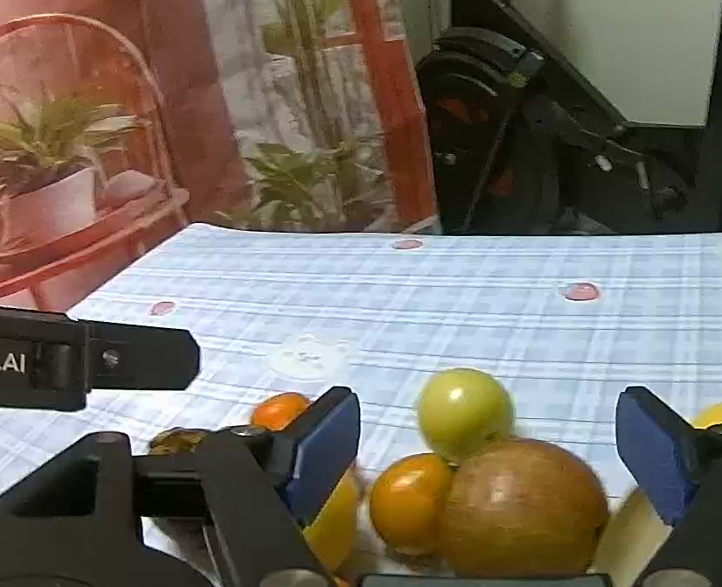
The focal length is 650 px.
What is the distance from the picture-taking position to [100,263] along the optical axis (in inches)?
37.98

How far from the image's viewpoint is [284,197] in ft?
3.656

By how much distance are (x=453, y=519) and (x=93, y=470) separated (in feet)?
0.551

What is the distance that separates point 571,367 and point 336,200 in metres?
0.862

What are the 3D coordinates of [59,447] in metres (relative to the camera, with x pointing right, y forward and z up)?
(-0.206, 0.399, -0.104)

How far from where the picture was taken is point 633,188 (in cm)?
98.9

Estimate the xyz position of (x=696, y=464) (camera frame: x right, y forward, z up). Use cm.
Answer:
(5.0, 8.8, -2.7)

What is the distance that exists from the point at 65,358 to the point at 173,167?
2.888 feet

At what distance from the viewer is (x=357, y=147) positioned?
1.163m

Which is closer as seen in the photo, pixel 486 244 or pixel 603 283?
pixel 603 283

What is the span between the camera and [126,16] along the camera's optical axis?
87.4cm

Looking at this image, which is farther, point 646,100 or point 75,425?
point 646,100

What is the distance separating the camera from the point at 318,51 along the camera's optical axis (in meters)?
1.066

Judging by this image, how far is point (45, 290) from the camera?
3.031 ft

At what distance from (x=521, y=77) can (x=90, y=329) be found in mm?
1041

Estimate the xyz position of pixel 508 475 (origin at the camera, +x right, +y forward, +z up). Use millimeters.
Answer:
(50, 223, -65)

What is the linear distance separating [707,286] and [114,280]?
0.537m

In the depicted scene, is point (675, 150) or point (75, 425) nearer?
point (75, 425)

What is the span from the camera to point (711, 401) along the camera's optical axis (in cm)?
28.8

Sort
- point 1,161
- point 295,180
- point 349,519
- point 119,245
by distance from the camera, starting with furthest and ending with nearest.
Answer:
point 295,180
point 119,245
point 1,161
point 349,519

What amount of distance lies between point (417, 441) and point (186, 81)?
808 millimetres

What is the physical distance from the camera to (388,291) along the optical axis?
0.479m

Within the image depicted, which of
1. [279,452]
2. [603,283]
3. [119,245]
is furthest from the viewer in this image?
[119,245]
